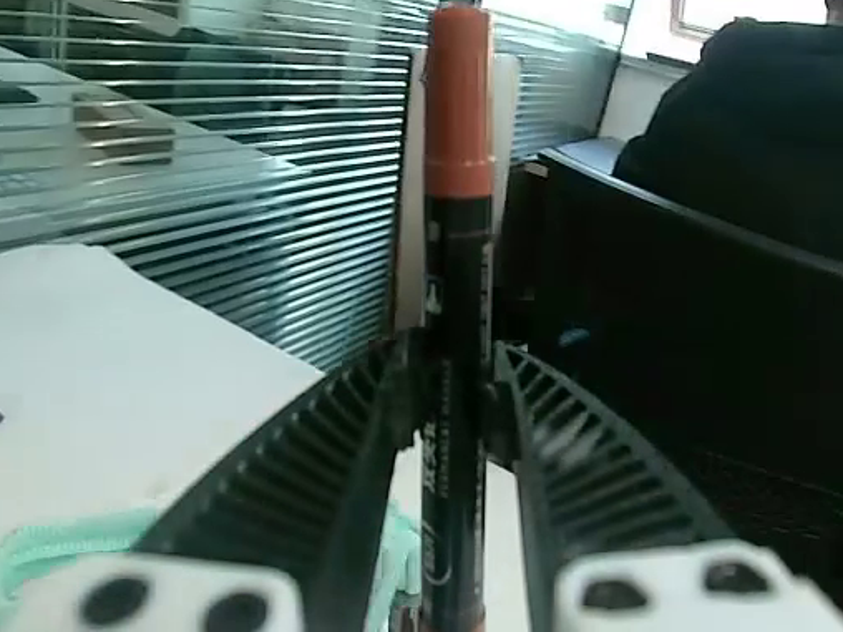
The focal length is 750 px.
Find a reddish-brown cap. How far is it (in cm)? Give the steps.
Position in the image: (455, 68)
Edges: (458, 4), (458, 198)
Size in pixels = 198 − 4 = 194 px
Actual size ≈ 2.9 cm
Distance = focal length × actual size / size in pixels = 750 × 2.9 / 194 = 11.2 cm
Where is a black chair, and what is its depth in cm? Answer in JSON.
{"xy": [740, 335], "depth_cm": 71.4}
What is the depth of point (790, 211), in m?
0.783
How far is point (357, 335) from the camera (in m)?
1.241
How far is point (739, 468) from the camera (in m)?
0.765
